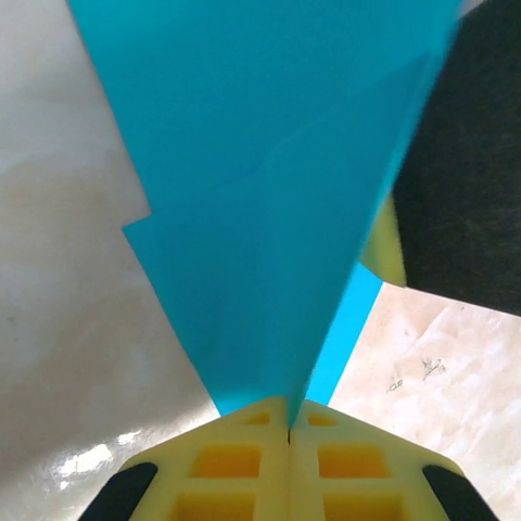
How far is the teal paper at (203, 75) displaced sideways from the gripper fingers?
Left by 1.9 centimeters.
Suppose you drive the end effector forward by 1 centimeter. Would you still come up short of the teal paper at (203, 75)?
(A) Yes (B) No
A
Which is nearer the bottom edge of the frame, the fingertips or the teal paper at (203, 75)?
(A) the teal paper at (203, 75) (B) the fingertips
B
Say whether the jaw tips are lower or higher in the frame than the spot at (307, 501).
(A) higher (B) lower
A
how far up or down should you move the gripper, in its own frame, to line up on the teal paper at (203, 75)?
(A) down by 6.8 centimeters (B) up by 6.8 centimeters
B
